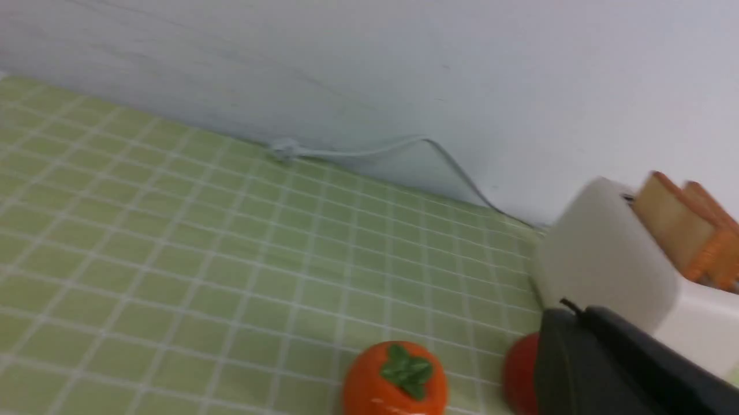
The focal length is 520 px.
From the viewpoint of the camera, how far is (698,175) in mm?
780

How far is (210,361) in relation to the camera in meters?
0.415

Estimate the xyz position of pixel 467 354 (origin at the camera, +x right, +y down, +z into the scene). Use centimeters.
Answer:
(9.4, 14.0, 51.8)

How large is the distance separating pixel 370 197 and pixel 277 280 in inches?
9.11

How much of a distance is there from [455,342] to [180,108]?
1.566 feet

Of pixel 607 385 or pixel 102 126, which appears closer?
pixel 607 385

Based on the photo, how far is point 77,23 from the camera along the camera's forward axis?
651 millimetres

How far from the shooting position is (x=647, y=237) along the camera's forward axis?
48.7 cm

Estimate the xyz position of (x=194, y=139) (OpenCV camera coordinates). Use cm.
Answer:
(-23.3, -9.7, 68.4)

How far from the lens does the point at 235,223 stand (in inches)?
22.30

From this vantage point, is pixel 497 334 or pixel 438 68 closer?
pixel 497 334

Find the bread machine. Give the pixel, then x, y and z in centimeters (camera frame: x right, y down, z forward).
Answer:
[606, 265], at (23.0, 5.1, 51.6)

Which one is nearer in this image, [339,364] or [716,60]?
[339,364]

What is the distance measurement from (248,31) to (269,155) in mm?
161

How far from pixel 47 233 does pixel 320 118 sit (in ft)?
1.208

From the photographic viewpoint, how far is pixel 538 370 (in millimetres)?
115

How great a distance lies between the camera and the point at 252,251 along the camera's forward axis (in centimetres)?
53.8

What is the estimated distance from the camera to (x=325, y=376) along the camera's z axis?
0.440 m

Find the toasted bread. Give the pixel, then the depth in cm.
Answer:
(672,230), 48.4 cm
